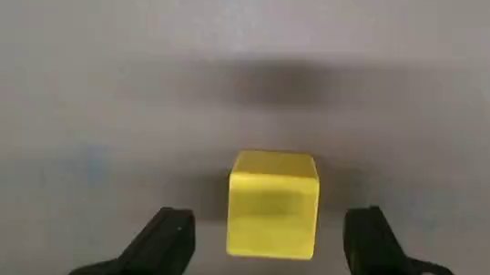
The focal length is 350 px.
For the yellow block seen at (274, 187), the width is 4.8 centimetres.
Relative to the camera, the yellow block seen at (274, 187) sits at a depth of 19.1 centimetres.
